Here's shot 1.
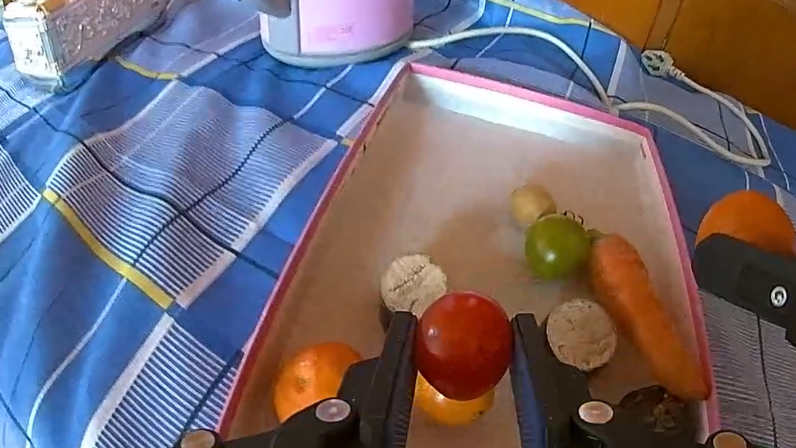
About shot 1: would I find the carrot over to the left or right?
right
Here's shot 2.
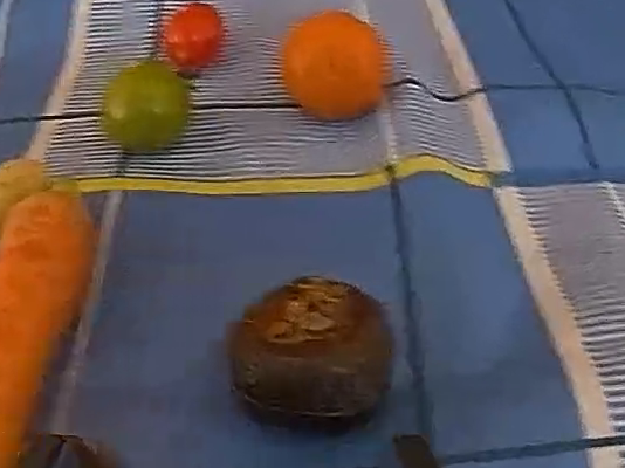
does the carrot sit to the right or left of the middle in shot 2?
left
